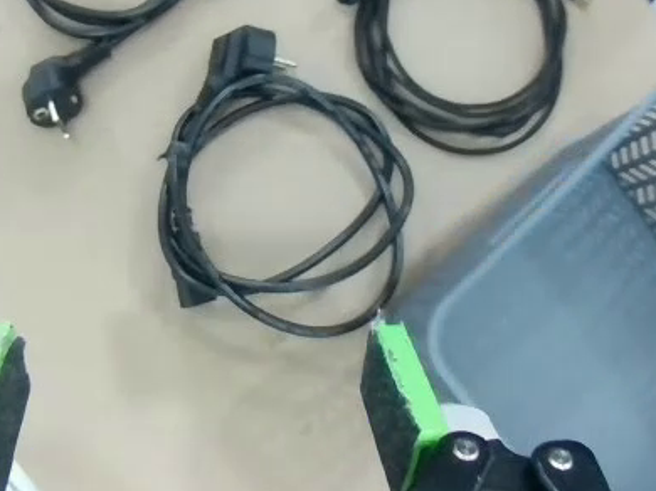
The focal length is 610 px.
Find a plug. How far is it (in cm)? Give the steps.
Position in the image: (52, 96)
Endpoints: (39, 125), (68, 60)
Size in pixels = sqrt((68 - 39)^2 + (125 - 60)^2) = 71 px
Real size: about 4.5 cm
Distance = focal length * real size / size in pixels = 610 * 4.5 / 71 = 38.7 cm
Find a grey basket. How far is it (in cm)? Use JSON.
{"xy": [628, 313], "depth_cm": 38.9}
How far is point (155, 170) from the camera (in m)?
0.384
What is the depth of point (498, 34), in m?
0.427
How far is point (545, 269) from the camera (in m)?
0.390
